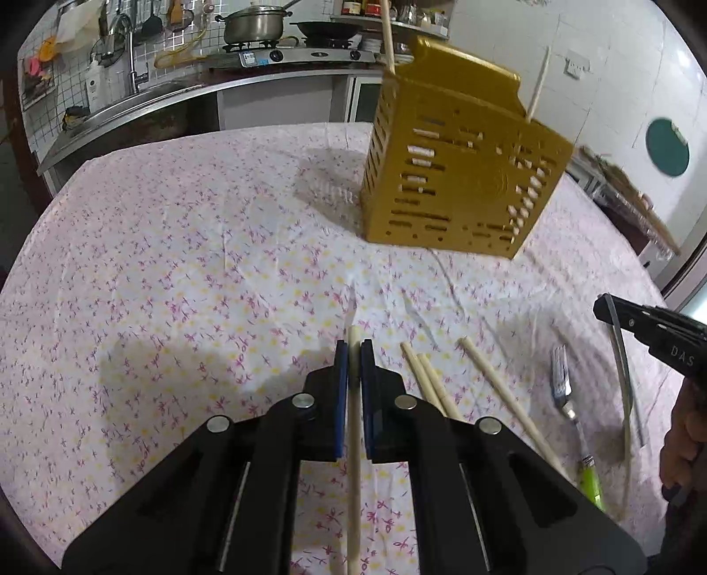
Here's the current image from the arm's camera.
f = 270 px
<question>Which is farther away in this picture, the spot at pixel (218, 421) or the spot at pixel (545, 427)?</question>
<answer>spot at pixel (545, 427)</answer>
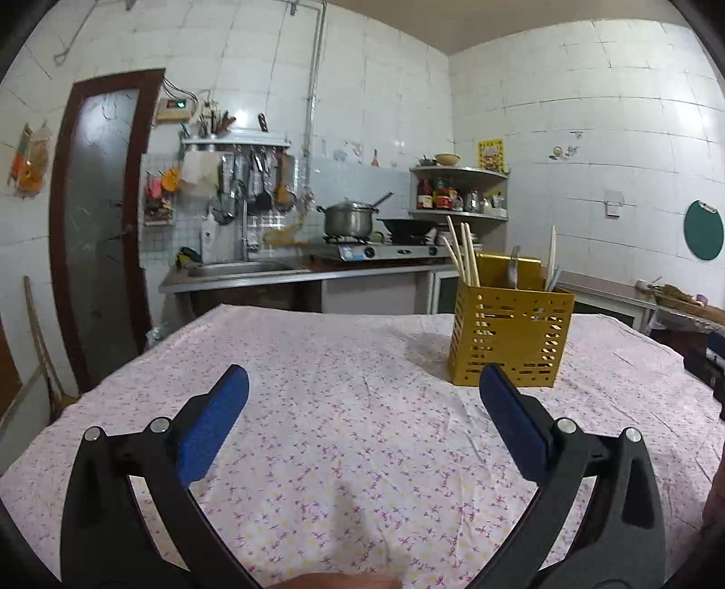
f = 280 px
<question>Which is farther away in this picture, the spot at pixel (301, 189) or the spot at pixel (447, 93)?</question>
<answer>spot at pixel (447, 93)</answer>
